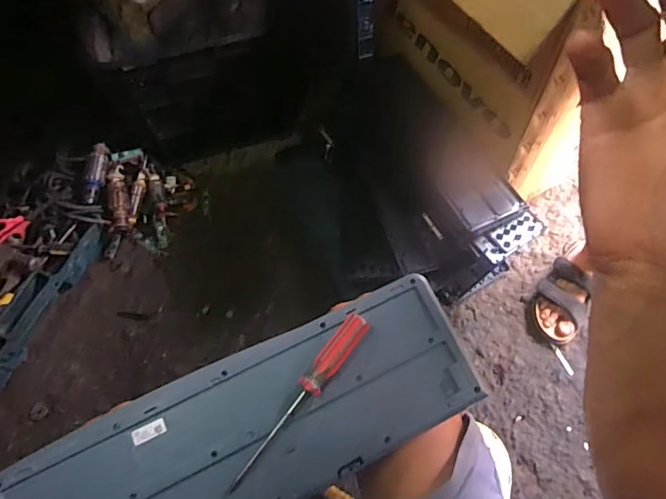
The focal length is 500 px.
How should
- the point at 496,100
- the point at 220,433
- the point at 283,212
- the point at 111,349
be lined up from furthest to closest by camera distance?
the point at 283,212 > the point at 111,349 > the point at 496,100 > the point at 220,433

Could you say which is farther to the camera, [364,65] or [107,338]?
[364,65]

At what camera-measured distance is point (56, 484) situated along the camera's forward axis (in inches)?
18.03

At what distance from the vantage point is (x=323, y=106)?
1118 mm

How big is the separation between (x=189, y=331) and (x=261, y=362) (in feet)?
1.722

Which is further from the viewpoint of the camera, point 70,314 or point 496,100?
point 70,314

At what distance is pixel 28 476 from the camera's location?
461 mm

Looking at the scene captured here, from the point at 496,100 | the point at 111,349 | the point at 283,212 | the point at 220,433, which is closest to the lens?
the point at 220,433

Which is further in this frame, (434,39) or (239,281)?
(239,281)

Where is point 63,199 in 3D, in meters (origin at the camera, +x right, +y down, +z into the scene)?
(-0.508, -0.096, 1.020)

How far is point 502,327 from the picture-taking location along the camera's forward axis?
0.949 m

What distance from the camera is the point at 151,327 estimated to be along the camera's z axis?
986 mm

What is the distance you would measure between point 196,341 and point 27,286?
1.004 feet

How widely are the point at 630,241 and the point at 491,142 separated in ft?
2.205

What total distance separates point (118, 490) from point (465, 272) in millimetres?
608

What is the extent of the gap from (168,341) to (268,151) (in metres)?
0.457

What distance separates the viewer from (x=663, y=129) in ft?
0.739

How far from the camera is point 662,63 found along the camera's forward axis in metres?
0.229

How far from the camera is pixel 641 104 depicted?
234 mm

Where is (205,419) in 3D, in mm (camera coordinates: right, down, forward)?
(-115, 156, 477)

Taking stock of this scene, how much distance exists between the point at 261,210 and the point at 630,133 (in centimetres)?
92.5

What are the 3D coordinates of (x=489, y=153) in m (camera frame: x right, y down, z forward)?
(0.279, -0.170, 0.866)

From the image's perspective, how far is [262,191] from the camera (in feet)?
3.705
